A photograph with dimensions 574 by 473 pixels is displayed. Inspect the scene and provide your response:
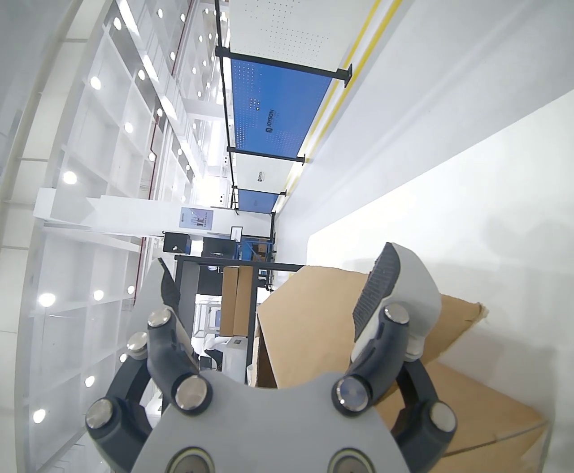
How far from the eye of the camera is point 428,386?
7.2 centimetres

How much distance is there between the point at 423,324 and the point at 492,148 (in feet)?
0.613

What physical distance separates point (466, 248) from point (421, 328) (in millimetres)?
162

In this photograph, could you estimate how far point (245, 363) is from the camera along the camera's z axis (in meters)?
0.868

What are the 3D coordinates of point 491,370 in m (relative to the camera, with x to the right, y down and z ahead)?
(0.160, 0.105, 0.156)

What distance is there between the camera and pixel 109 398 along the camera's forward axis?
6.3 cm

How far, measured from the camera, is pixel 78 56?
281.8 cm

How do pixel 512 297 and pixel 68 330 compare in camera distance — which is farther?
pixel 68 330

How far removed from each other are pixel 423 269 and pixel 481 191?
0.158m

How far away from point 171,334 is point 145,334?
1.2cm

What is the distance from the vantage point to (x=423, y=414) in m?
0.063

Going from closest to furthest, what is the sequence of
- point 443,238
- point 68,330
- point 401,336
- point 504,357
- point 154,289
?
point 401,336 < point 154,289 < point 504,357 < point 443,238 < point 68,330

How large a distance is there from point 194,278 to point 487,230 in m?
1.054

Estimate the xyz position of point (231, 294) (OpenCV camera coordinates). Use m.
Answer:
(-0.217, 0.249, 0.882)

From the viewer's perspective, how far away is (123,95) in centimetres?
397.1

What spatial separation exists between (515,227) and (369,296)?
0.495 feet

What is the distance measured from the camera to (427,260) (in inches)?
9.19

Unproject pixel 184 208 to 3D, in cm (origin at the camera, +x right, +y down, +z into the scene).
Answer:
(-167.8, -41.4, 362.4)

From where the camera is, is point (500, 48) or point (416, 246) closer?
point (416, 246)

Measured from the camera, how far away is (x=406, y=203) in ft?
0.908

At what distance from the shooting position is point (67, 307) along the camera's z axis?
3.373 m

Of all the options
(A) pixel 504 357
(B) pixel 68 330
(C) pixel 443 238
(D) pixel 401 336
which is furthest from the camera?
(B) pixel 68 330

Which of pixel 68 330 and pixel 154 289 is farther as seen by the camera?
pixel 68 330
